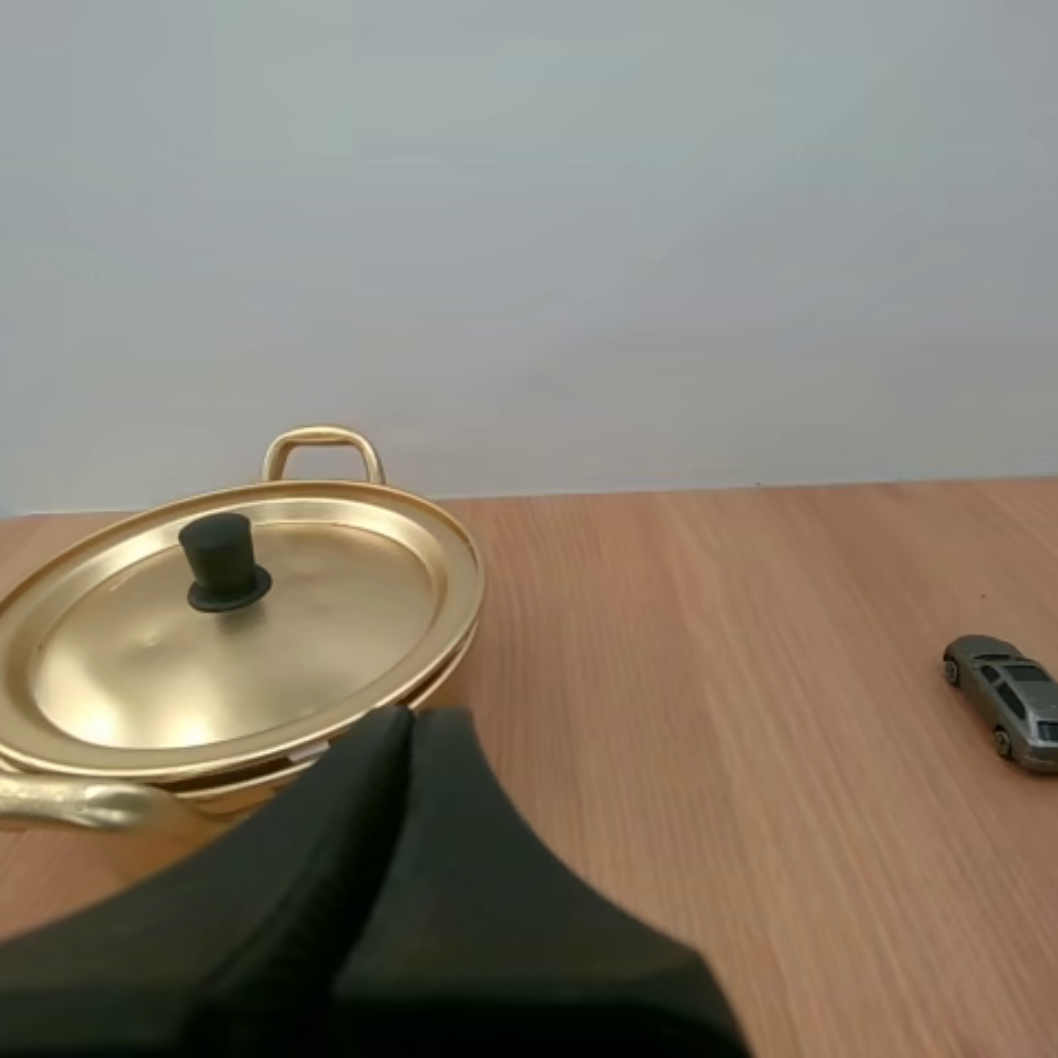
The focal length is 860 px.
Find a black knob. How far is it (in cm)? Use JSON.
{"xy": [228, 583], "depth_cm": 27.6}
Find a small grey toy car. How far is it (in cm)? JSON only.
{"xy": [1037, 721], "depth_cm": 29.1}
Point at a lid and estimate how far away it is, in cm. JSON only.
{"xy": [228, 627], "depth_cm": 26.8}
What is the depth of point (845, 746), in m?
0.32
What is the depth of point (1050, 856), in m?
0.27
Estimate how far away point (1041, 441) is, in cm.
48.1
